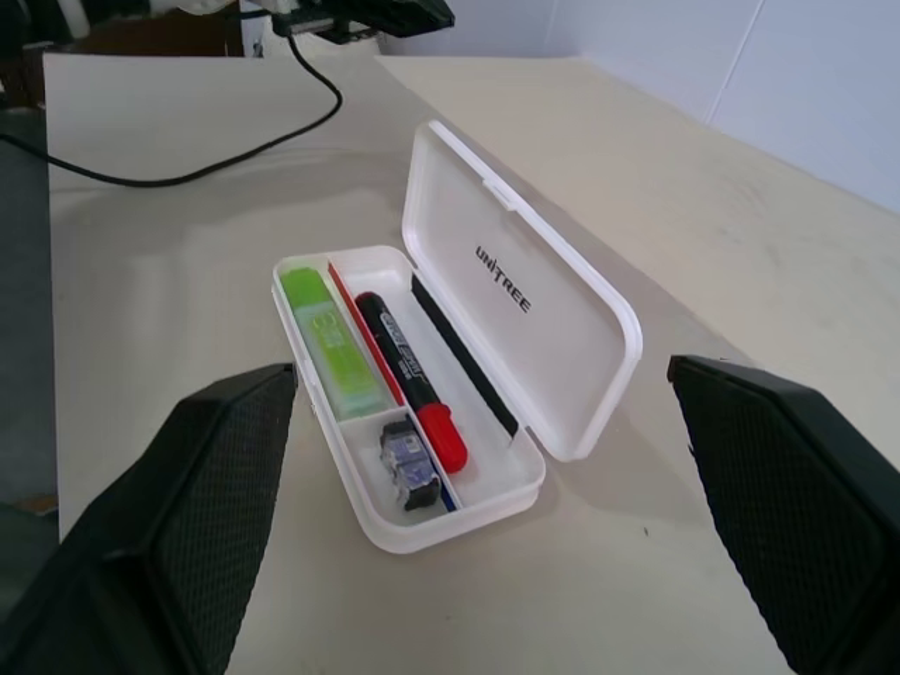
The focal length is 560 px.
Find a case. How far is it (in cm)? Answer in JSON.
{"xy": [523, 338], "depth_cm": 26.6}
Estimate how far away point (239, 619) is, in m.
0.073
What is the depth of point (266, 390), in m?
0.086
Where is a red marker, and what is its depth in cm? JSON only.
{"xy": [432, 414], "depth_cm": 26.3}
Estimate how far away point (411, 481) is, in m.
0.234
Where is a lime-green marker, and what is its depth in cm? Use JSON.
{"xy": [355, 394], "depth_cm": 27.1}
